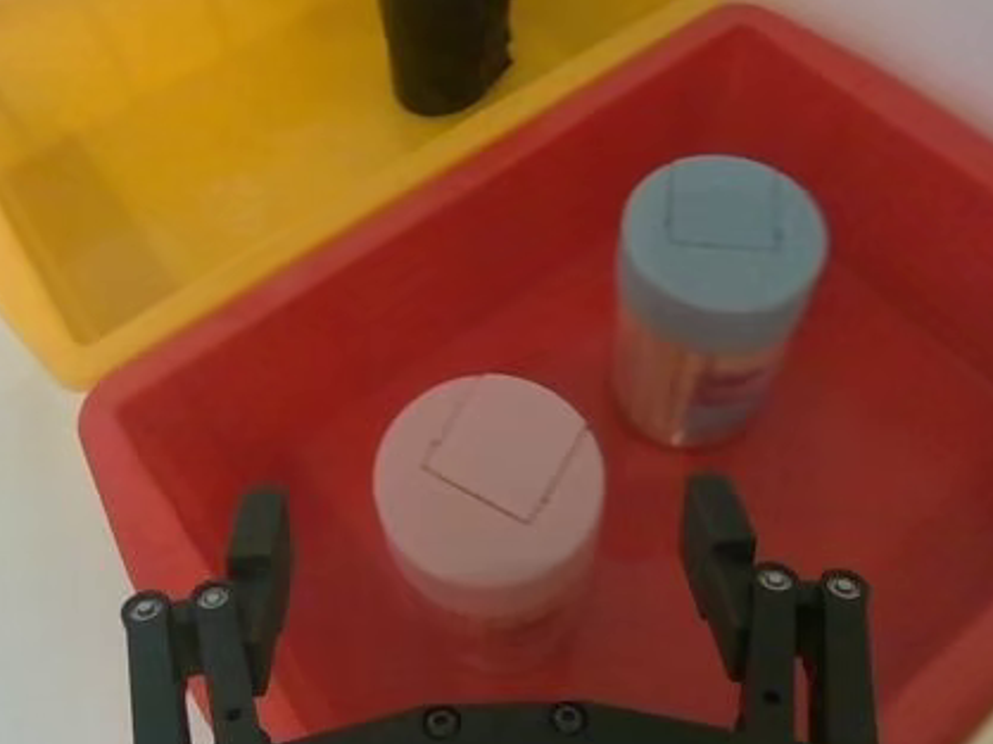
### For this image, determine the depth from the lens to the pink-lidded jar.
about 20.0 centimetres

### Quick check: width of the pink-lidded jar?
about 4.6 centimetres

